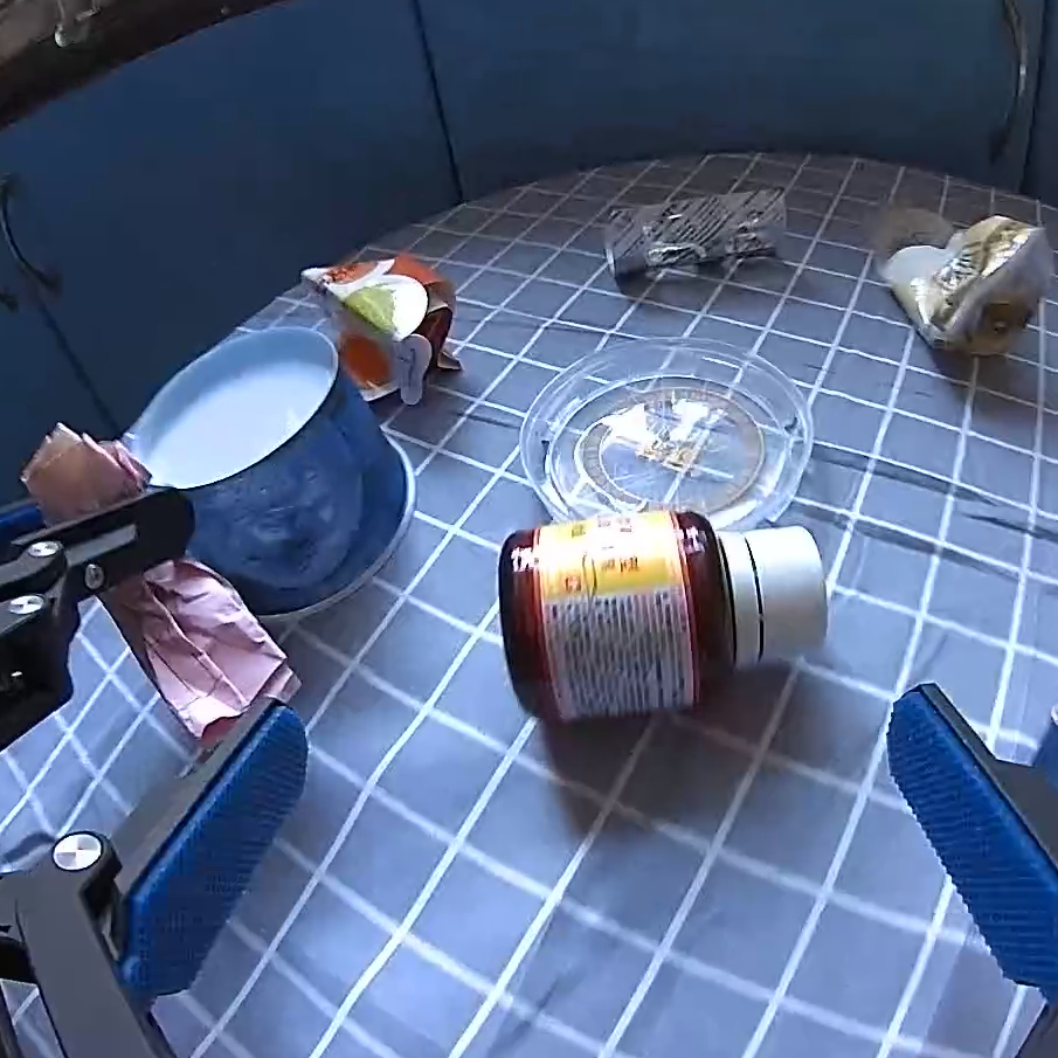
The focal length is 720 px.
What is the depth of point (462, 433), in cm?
24.2
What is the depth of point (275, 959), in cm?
13.1
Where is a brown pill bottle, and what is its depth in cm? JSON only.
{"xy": [645, 622], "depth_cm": 14.1}
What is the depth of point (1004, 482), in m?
0.200
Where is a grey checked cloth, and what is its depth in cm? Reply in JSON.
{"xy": [599, 926], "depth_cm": 13.4}
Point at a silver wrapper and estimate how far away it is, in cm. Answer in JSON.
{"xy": [692, 230], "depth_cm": 27.4}
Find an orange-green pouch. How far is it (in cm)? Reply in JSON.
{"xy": [388, 324], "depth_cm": 23.3}
